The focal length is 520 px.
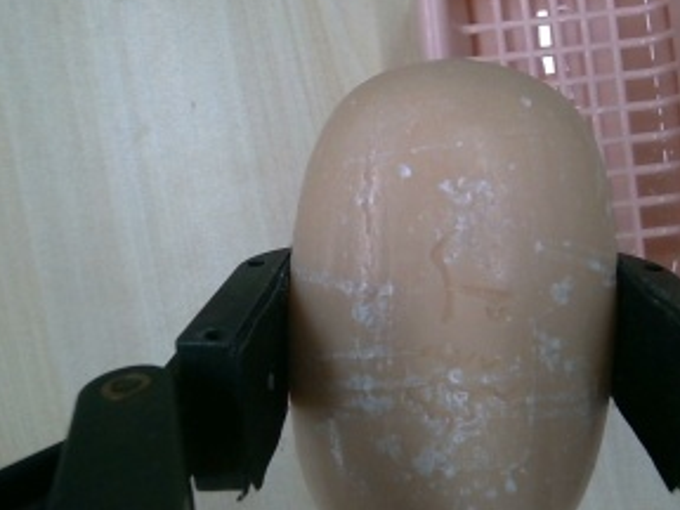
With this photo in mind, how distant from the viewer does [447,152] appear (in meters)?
0.07

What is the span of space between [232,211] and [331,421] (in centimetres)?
11.3

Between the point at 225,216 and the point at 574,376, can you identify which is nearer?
the point at 574,376

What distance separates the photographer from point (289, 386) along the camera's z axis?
0.09 metres

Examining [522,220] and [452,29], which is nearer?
[522,220]

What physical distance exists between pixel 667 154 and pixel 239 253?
5.53 inches

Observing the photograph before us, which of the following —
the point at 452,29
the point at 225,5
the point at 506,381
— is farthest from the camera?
the point at 225,5

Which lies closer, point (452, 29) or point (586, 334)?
point (586, 334)

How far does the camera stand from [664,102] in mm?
144

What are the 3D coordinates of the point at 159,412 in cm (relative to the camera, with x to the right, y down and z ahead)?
(-2.1, 1.9, 6.4)

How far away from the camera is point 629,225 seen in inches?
5.86

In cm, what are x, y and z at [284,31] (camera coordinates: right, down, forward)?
(-1.8, -7.6, 17.5)

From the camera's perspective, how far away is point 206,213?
18.0 cm

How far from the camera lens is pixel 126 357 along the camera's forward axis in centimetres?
18.5

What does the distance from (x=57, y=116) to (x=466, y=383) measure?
17.4cm

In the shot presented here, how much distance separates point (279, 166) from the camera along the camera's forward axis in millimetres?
177

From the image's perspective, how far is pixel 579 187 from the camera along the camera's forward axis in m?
0.07

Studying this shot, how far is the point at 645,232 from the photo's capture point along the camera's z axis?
14.8 centimetres

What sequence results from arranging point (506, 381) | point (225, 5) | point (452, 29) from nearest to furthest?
point (506, 381) → point (452, 29) → point (225, 5)

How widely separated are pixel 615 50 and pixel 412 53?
6.4 cm

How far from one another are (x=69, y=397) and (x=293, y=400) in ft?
0.44

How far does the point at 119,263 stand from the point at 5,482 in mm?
125

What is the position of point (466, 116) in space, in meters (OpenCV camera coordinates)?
(0.018, -0.020, 0.073)
